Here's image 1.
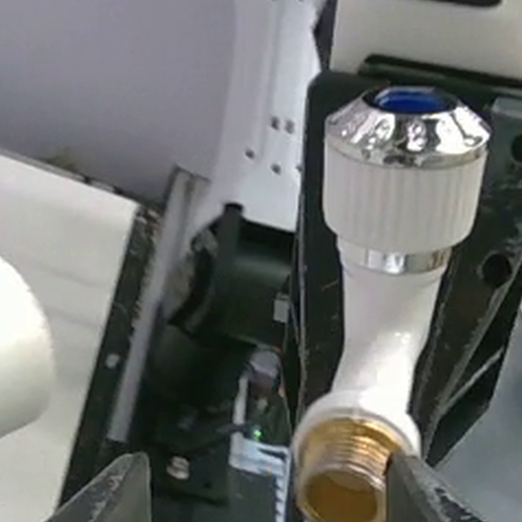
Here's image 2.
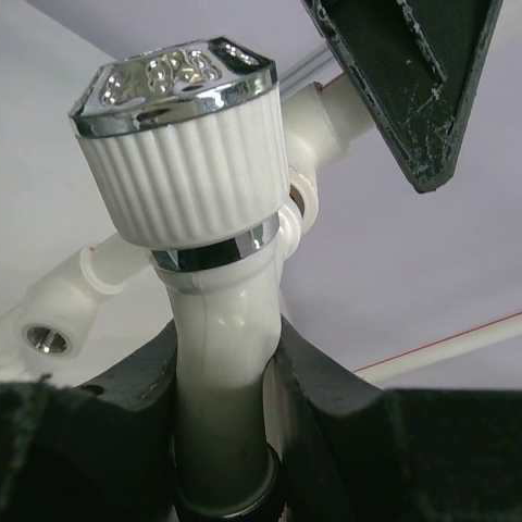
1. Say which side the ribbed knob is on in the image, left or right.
left
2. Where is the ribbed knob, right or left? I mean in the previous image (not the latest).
right
